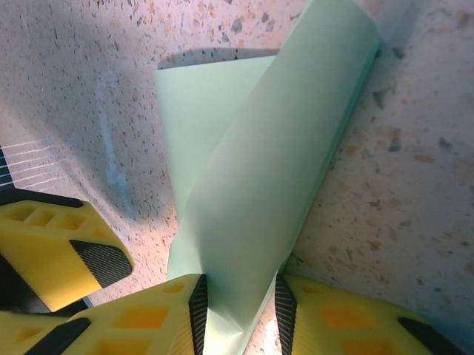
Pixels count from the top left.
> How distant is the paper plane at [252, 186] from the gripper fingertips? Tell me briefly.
The paper plane at [252, 186] is 1.4 in away.
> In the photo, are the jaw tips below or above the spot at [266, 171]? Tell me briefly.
In the photo, the jaw tips are below the spot at [266, 171].
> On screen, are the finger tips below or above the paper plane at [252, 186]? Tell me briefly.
The finger tips appear below the paper plane at [252, 186] in the camera image.
